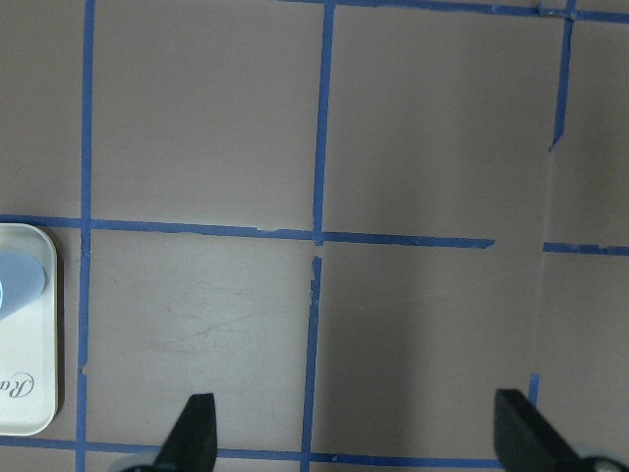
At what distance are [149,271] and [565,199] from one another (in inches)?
17.42

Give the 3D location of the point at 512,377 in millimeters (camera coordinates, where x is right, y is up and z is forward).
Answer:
(210, -150, 490)

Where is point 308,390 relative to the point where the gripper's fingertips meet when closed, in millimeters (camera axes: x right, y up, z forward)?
(-22, -107, 329)

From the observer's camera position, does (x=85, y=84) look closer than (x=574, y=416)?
Yes

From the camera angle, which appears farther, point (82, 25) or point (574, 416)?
point (574, 416)

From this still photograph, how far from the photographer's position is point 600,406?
494 millimetres

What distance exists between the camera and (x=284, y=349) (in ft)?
1.593

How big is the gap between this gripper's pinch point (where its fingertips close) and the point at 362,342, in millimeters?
332

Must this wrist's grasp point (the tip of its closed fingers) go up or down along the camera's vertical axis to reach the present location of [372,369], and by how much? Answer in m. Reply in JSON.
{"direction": "down", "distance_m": 0.083}

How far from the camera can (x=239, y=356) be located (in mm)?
486

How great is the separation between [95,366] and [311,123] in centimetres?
34.3

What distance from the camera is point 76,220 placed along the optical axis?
18.63 inches

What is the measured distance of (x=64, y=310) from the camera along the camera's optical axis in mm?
480

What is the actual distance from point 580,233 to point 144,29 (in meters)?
0.497

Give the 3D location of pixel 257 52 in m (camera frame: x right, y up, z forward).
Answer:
(-0.060, 0.188, 0.463)

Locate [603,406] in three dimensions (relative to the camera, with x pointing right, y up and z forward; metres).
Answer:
(0.312, -0.184, 0.494)

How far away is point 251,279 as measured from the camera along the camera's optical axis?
0.480m

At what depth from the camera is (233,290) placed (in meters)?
0.481

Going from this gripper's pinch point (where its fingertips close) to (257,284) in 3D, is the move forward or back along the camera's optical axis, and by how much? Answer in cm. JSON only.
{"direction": "forward", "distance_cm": 32.0}

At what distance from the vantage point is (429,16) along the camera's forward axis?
0.463m

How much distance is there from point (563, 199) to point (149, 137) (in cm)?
43.5

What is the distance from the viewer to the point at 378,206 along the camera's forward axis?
0.476 m

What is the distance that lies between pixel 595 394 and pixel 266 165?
431mm

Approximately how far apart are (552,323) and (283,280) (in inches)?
11.45
